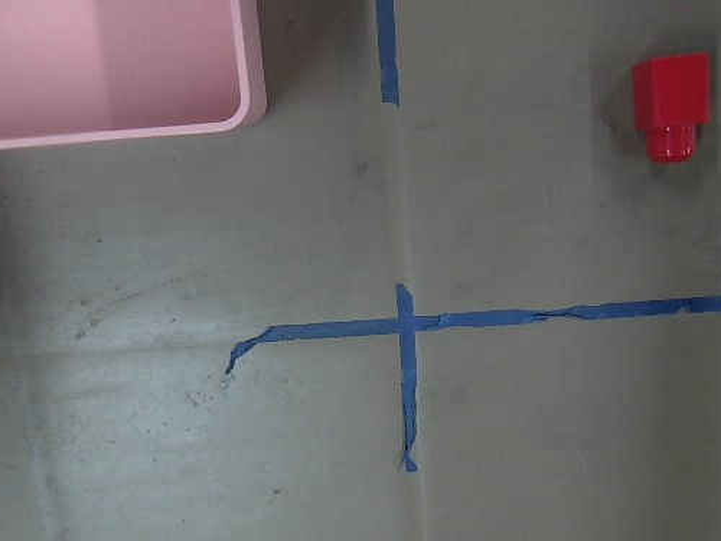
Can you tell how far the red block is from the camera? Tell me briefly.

About 367 mm from the camera.

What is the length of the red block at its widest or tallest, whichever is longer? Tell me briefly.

close to 58 mm

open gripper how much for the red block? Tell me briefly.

Just about 41 mm.

